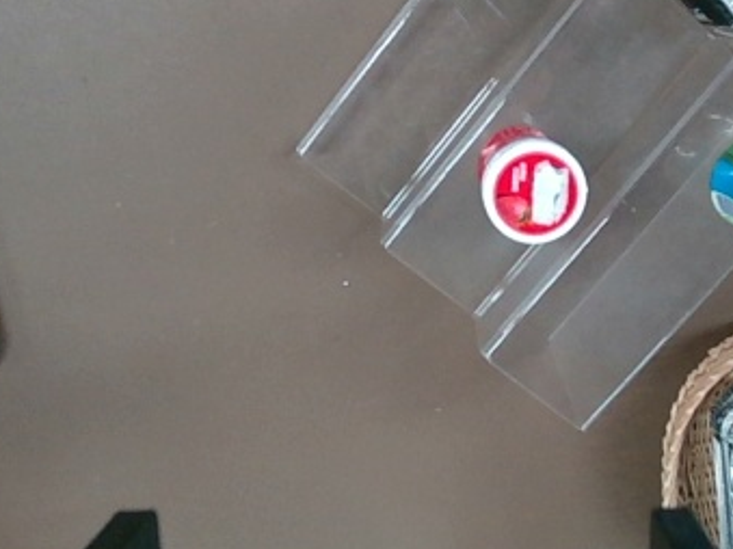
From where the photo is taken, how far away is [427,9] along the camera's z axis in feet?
1.806

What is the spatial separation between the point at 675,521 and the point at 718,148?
1.442 ft

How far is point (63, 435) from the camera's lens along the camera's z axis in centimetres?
66.6

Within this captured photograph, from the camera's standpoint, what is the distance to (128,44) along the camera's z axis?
0.573m

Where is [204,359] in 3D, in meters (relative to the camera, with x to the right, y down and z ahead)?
(-0.115, 0.061, 0.641)

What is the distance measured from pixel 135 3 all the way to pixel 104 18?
0.022 m

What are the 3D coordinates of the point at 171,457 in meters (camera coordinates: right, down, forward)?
(-0.141, 0.134, 0.665)

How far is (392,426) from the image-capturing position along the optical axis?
0.647 metres

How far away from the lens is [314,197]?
59.7 cm

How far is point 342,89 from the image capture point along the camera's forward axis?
1.874ft

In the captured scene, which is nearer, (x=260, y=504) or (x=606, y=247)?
(x=606, y=247)

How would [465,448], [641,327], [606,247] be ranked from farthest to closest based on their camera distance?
[465,448] > [606,247] > [641,327]

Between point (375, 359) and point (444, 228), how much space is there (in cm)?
11.4

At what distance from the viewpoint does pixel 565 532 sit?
66.8 centimetres

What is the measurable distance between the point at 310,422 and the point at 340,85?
24.9 cm

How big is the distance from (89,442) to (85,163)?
20.8cm

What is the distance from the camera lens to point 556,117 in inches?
22.37

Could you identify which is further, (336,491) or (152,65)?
(336,491)

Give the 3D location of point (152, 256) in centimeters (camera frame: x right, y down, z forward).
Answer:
(-14.7, -1.4, 61.8)

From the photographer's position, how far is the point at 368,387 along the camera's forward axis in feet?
2.096

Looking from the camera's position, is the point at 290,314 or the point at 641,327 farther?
the point at 290,314

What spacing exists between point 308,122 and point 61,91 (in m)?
0.161

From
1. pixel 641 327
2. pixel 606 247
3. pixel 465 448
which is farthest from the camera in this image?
pixel 465 448
